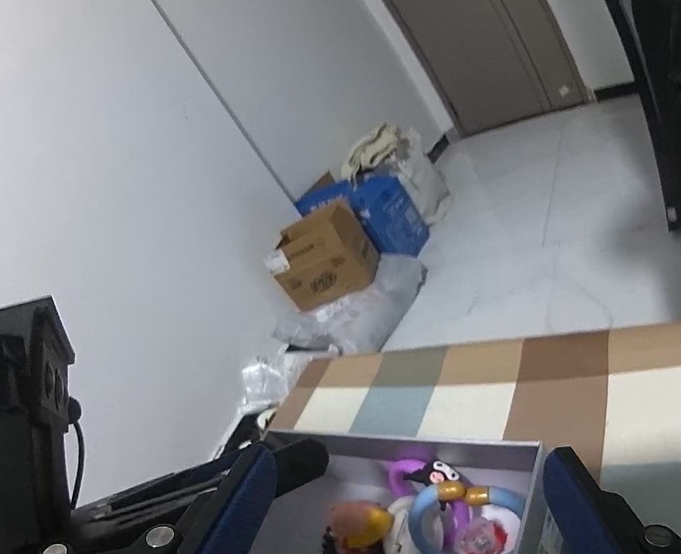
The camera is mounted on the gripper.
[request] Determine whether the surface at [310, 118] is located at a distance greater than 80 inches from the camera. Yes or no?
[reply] No
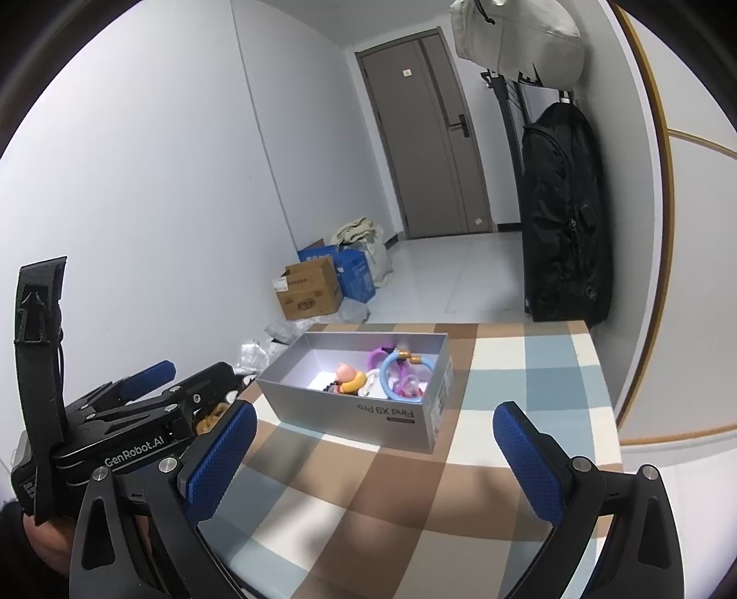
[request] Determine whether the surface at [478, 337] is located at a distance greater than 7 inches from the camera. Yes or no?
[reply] Yes
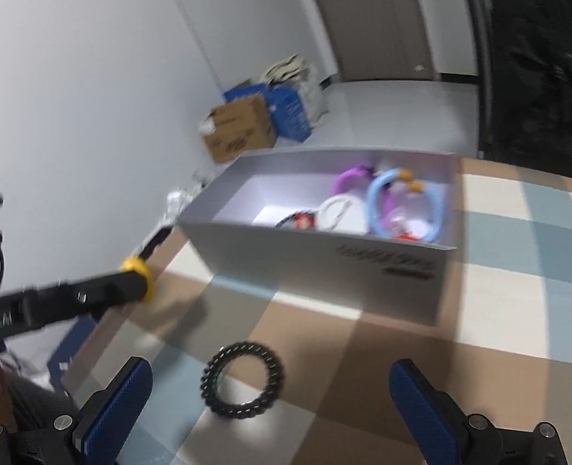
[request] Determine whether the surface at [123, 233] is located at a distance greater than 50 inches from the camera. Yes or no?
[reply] No
